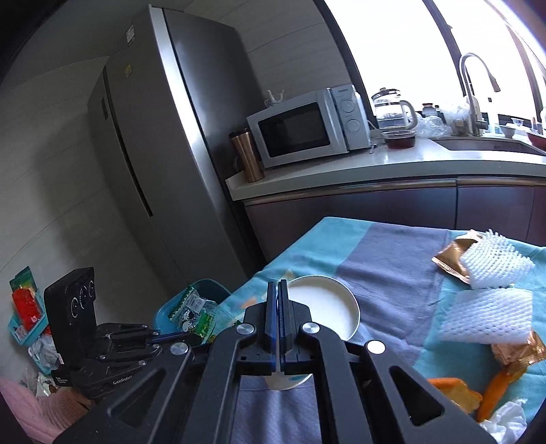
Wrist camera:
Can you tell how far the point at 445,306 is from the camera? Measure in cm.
18.9 centimetres.
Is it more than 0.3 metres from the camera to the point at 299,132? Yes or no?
Yes.
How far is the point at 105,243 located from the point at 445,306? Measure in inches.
62.9 inches.
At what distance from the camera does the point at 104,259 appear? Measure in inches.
40.7 inches.
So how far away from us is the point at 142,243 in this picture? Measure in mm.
1203 millimetres.
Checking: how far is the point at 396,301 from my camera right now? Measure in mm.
235 millimetres.
